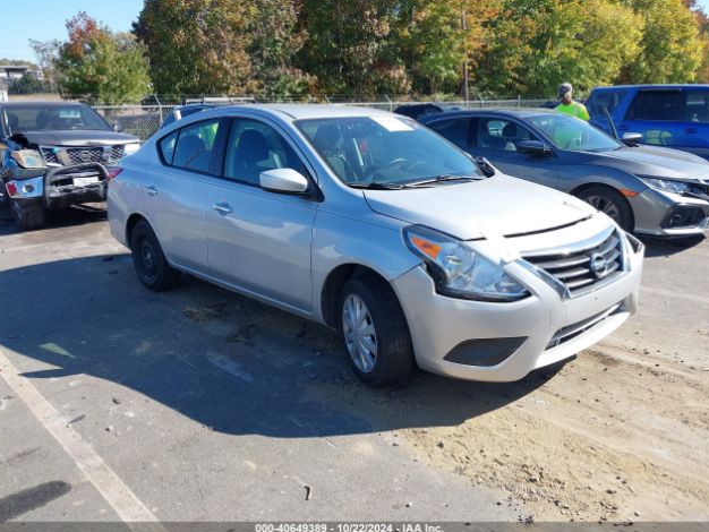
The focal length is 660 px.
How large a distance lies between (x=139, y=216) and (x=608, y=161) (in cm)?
510

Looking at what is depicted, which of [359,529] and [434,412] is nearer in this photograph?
[359,529]

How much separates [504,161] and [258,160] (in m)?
4.17

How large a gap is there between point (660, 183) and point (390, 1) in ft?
71.5

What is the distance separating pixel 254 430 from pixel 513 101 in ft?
80.1

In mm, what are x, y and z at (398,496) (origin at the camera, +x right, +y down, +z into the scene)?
(204, 1080, 3078)

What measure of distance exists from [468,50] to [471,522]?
1123 inches

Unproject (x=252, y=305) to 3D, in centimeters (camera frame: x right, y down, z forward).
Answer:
(-90, 34, 574)

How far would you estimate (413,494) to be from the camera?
10.2 feet

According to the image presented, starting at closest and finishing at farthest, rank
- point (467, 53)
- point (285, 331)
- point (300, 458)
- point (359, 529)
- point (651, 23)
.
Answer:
point (359, 529), point (300, 458), point (285, 331), point (467, 53), point (651, 23)

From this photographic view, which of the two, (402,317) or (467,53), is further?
(467,53)

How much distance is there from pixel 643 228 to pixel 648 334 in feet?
8.62

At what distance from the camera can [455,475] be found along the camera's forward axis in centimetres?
324

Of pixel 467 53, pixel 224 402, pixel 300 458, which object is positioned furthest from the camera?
pixel 467 53

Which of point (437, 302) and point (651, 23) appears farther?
point (651, 23)

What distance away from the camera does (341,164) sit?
4.45 meters

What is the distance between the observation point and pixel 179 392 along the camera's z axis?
4.17m

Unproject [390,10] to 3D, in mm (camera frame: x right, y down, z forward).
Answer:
(1459, -10448, 26844)

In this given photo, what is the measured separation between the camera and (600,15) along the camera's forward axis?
3173 cm

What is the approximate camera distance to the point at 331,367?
4450 millimetres

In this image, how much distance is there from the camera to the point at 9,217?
10442mm

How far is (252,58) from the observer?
23559mm

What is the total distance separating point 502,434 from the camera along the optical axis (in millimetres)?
3589
